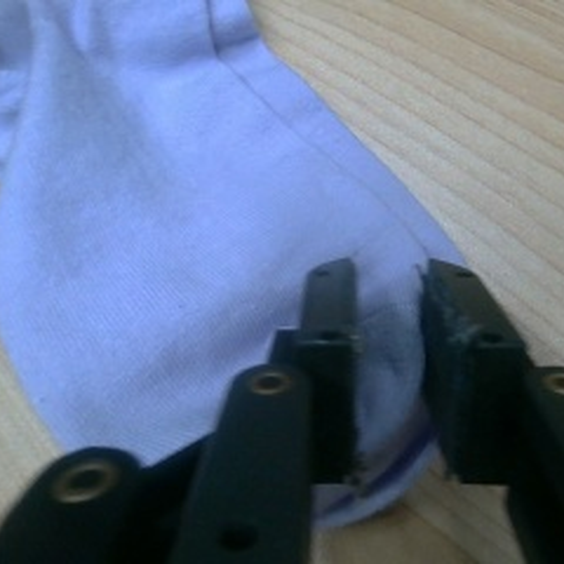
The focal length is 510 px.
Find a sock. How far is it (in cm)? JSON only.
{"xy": [191, 182], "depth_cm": 11.6}
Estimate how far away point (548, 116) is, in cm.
13.6
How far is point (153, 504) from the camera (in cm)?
6.1
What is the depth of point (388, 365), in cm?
9.2
